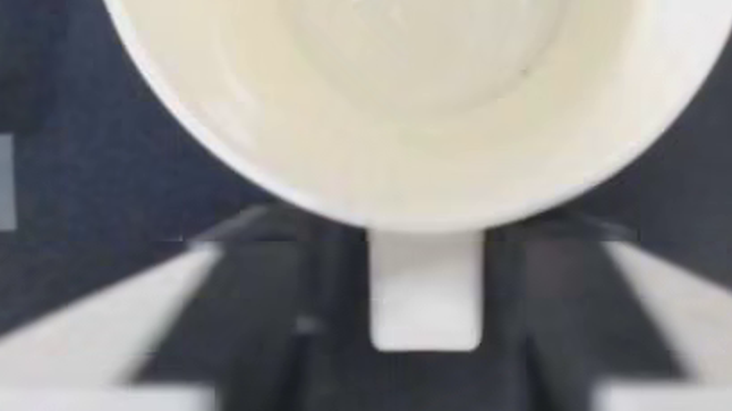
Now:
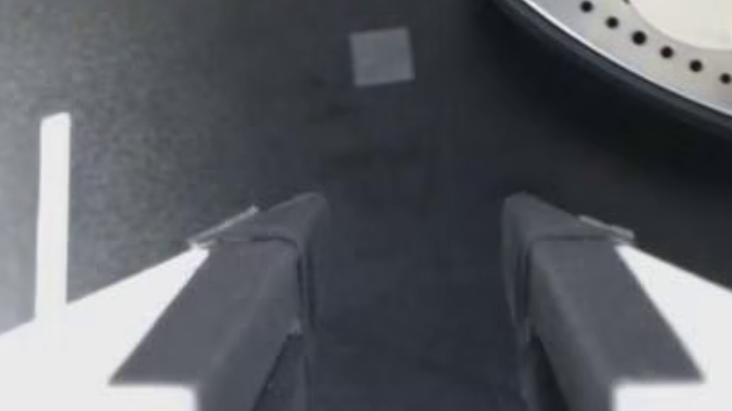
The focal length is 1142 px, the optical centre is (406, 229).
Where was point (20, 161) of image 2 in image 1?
out of view
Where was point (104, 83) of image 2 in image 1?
out of view
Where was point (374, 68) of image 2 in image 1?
out of view
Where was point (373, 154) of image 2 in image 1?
out of view
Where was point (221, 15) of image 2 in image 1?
out of view
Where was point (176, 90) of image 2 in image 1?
out of view
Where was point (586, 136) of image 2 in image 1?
out of view
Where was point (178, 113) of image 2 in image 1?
out of view
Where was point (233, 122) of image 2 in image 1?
out of view
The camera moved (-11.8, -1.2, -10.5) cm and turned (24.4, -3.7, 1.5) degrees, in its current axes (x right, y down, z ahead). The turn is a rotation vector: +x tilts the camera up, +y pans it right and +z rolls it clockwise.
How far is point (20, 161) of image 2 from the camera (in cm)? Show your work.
Match in image 1: out of view, so can't triangulate
Depth by eye ≈ 36.7 cm
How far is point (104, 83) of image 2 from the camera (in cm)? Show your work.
Match in image 1: out of view, so can't triangulate
Depth by eye ≈ 37.3 cm
